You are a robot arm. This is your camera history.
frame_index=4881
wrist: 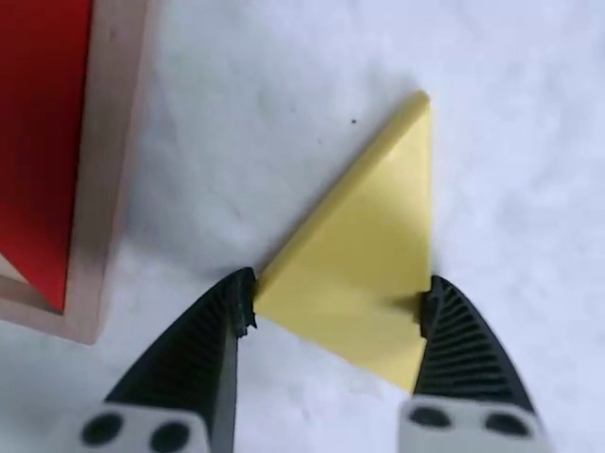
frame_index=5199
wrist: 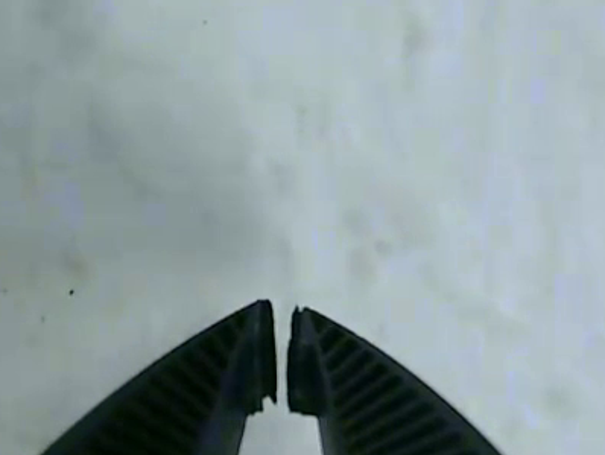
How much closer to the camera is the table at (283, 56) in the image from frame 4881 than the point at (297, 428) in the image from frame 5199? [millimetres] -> 65 millimetres.
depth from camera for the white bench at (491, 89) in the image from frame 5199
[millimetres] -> 135 millimetres.
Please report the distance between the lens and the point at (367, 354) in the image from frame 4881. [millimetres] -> 130 millimetres.
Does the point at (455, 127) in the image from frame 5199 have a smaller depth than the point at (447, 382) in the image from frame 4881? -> No.
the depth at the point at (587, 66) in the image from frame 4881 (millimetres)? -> 89 millimetres.
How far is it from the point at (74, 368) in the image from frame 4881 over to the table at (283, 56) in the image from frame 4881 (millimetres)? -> 128 millimetres.
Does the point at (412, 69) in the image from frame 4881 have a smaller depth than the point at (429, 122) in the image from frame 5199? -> Yes.
